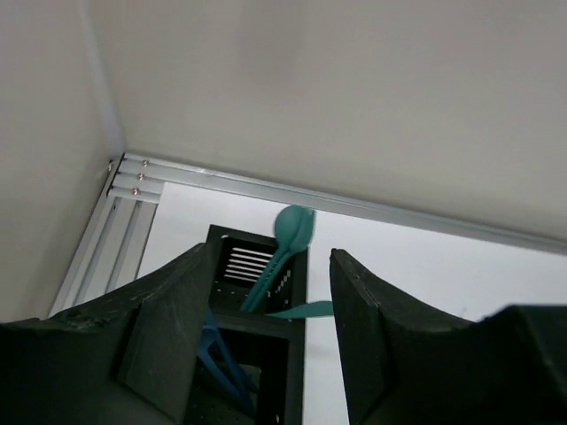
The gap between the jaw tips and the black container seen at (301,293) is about 0.197 m.
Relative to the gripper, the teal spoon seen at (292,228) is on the right.
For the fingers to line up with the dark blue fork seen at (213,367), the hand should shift 0.051 m left.
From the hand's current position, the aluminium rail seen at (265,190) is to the left.
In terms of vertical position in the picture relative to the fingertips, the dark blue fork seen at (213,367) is further down.
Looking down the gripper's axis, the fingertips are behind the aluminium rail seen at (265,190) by 0.323 m.
